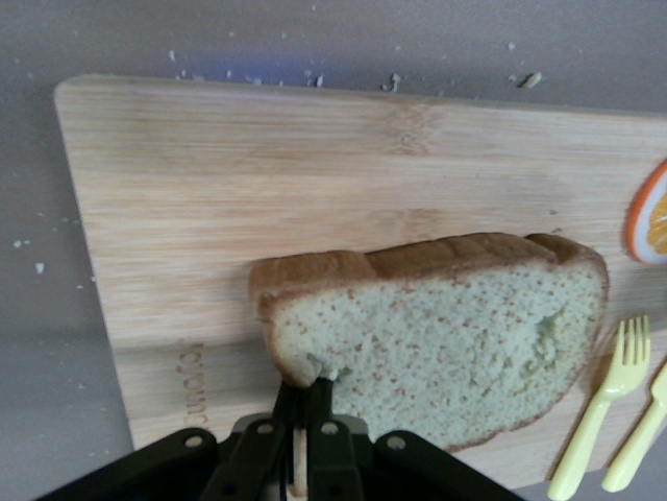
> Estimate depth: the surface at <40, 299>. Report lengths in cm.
Its depth is about 14.1 cm.
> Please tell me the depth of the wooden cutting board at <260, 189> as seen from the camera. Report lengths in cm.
Depth: 12.7 cm.
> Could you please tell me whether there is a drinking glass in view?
No, there is no drinking glass in view.
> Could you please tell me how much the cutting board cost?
Sorry, I can't tell from the photo.
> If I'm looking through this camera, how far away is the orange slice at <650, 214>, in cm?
I'd say 16.7 cm.
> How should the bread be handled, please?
Please grip it gently, as soft bread can easily be squashed or torn.
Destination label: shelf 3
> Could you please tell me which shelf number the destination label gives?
The destination label gives shelf 3.
